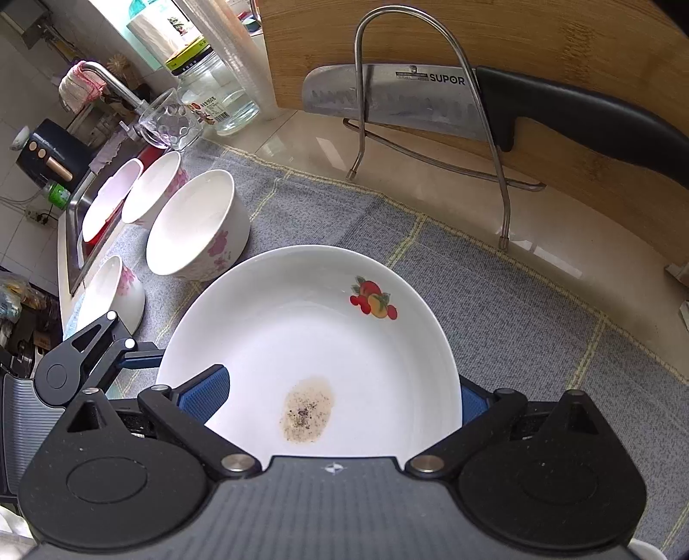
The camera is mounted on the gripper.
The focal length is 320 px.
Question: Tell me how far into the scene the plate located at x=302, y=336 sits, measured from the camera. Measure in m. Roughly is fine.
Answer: 0.17 m

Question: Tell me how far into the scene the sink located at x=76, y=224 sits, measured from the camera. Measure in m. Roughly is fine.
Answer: 0.69 m

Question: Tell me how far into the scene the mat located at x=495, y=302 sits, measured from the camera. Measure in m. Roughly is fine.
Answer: 0.18 m

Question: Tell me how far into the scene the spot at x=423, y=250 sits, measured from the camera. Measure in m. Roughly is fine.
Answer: 0.22 m

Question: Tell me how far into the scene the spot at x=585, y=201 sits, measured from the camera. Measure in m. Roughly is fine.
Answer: 0.13 m

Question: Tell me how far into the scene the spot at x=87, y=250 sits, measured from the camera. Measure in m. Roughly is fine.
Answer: 0.52 m

